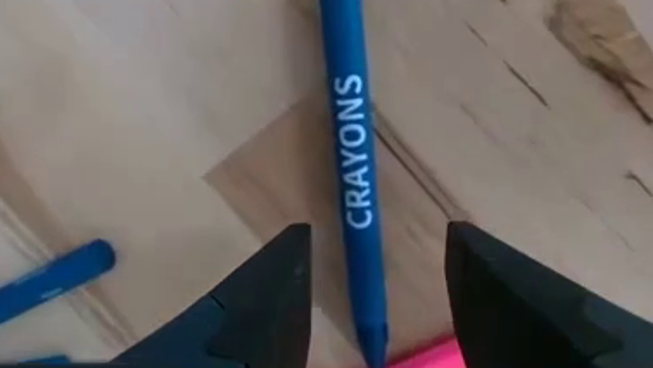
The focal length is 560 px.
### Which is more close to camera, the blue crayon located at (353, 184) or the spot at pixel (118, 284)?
the blue crayon located at (353, 184)

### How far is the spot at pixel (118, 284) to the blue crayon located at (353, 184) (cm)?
6.5 cm

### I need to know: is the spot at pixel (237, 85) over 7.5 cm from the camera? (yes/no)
yes

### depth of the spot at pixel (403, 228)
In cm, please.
12.3 cm

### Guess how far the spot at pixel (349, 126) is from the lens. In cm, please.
10.9 cm

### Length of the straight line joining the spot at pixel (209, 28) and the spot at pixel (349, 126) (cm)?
3.5 cm

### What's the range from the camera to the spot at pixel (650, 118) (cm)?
10.8 cm

